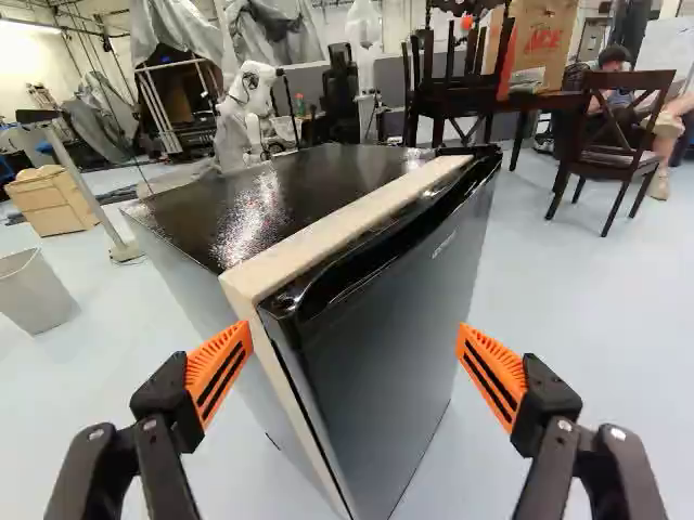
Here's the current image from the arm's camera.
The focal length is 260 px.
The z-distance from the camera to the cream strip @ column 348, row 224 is 26 cm.
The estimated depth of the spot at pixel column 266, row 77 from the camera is 184 cm.
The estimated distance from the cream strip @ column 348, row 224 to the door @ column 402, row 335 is 16 cm.
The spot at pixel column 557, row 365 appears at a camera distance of 96 cm.
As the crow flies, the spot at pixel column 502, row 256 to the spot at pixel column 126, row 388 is 201 cm.
